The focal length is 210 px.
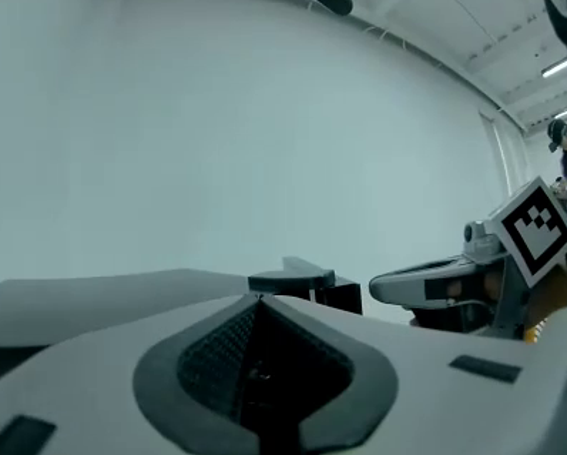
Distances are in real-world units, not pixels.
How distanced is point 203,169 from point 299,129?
0.531 meters

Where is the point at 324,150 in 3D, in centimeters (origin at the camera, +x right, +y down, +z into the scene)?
(21.8, -39.2, 106.5)

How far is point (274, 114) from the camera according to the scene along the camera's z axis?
0.962 meters

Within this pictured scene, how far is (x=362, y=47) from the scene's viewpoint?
1230 mm

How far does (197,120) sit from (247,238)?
56.8cm

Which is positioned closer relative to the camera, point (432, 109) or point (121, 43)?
point (121, 43)

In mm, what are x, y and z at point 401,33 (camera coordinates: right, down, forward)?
(1091, -1589, 1303)

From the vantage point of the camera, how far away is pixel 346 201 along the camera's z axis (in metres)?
1.111

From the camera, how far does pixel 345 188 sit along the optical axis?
1.108m

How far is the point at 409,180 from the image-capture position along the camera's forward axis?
4.295 ft

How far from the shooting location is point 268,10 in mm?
954

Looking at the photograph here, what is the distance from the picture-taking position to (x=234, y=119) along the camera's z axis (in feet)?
2.893

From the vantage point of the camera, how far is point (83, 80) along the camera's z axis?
554 millimetres

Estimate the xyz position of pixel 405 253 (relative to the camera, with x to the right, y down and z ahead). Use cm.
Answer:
(74.4, 17.3, 127.6)

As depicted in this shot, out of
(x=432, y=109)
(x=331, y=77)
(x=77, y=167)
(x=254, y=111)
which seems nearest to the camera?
(x=77, y=167)

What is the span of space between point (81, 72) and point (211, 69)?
0.633m

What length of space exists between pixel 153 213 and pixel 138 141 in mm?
306

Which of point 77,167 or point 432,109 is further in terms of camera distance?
point 432,109

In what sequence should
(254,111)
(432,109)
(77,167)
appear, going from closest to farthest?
(77,167), (254,111), (432,109)

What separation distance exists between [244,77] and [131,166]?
69.9 centimetres

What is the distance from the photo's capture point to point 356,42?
1.211m

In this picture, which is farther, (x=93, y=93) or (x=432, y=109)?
(x=432, y=109)

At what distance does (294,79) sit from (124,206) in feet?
3.486
